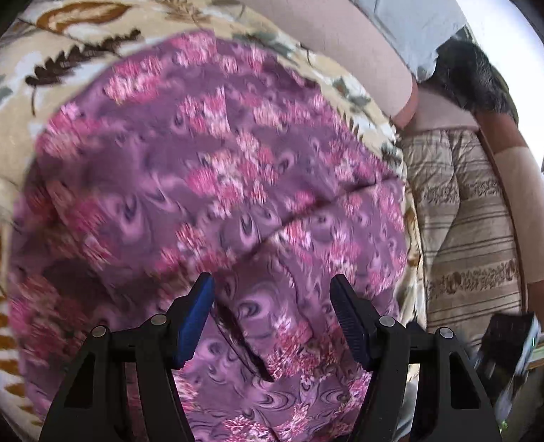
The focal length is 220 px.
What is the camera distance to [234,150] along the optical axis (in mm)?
193

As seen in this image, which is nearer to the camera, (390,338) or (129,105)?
(390,338)

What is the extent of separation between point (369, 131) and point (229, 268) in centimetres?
45.1

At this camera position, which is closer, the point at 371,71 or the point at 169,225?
the point at 169,225

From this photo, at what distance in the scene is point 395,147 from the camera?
1.750 feet

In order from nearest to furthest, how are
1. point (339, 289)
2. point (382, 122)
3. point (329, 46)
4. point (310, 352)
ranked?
point (339, 289) < point (310, 352) < point (329, 46) < point (382, 122)

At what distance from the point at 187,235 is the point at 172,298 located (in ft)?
0.14

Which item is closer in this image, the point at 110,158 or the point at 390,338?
the point at 390,338

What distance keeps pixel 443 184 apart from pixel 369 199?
0.43 meters

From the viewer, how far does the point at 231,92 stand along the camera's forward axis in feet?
0.66

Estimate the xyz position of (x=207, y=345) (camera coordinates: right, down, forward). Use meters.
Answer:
(-0.045, 0.087, 0.130)

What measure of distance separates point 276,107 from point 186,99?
0.11 meters

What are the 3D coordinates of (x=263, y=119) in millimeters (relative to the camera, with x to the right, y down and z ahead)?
(-10, -110, 219)

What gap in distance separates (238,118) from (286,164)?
0.227ft

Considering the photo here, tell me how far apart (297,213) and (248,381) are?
0.16 meters

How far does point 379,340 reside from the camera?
67mm

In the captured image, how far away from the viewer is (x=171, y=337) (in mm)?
67

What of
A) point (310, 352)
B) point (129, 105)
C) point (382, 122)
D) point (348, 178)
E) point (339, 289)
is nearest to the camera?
point (339, 289)

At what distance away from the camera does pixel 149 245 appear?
0.391 feet

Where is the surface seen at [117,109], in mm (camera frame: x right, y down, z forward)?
(-120, -87, 122)

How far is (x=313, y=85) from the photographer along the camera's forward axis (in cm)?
28.7

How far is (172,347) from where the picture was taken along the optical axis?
63 millimetres

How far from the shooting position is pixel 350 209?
0.780 feet
